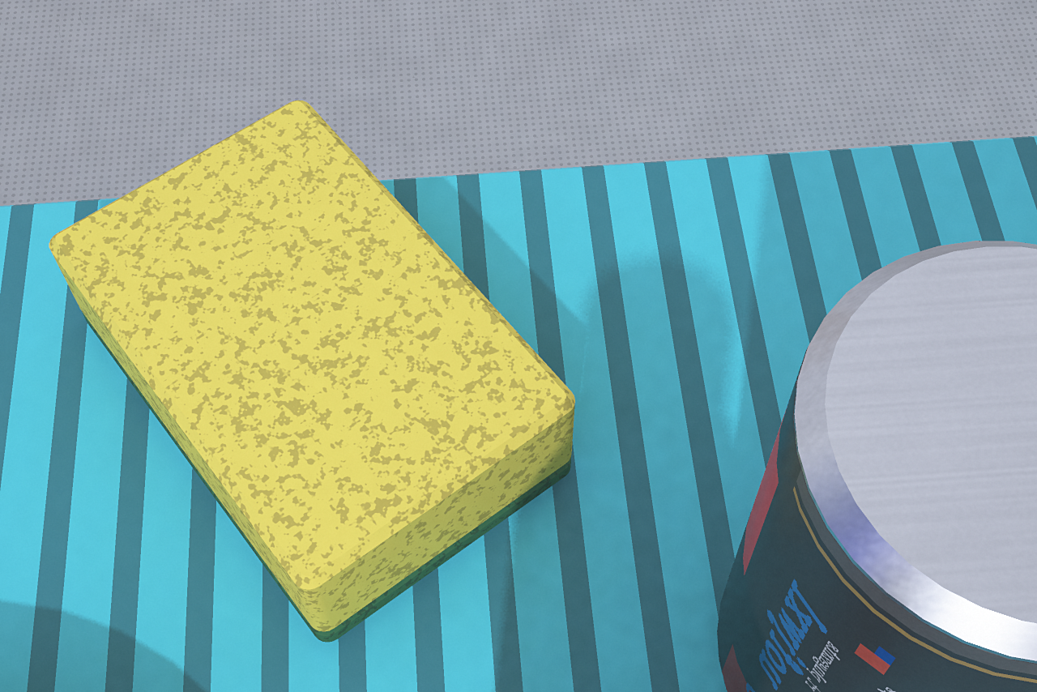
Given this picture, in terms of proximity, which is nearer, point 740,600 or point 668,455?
point 740,600

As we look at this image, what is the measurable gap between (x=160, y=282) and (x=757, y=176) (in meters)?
0.16

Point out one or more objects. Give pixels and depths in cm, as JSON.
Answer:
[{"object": "sponge", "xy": [318, 363], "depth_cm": 30.6}]

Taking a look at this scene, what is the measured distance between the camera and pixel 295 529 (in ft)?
0.94

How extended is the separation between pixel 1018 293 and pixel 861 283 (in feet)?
0.08

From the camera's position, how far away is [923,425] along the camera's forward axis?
0.21m

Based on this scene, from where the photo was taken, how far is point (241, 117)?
5.000 ft

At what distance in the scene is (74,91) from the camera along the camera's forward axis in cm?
154.3

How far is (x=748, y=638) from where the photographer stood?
27.1 centimetres

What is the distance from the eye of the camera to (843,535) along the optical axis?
0.682 feet

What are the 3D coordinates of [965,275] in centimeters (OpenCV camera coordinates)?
(7.3, -1.2, 22.8)

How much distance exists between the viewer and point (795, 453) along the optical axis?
21.8 cm

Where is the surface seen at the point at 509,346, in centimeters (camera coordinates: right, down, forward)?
(-0.2, 0.0, 30.8)

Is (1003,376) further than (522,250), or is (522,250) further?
(522,250)

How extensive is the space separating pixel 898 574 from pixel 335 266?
0.16m

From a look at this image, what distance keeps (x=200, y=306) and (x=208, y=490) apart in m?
0.05

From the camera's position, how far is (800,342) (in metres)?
0.35

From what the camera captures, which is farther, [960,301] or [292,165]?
[292,165]
